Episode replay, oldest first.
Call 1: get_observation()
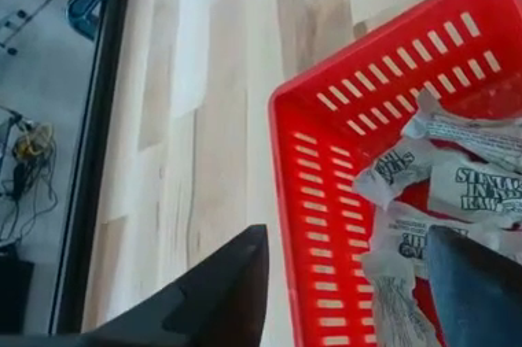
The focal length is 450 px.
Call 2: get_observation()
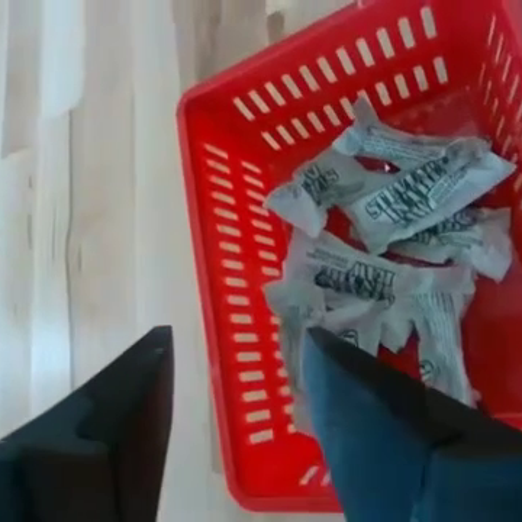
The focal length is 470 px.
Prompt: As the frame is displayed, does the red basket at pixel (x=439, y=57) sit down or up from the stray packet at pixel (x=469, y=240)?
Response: up

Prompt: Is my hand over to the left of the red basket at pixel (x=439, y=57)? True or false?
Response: true

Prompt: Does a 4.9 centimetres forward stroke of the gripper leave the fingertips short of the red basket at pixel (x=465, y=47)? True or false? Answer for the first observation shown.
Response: true

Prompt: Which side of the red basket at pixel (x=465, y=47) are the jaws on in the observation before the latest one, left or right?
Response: left

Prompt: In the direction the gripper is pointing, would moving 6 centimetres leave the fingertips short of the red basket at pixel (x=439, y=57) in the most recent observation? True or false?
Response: true

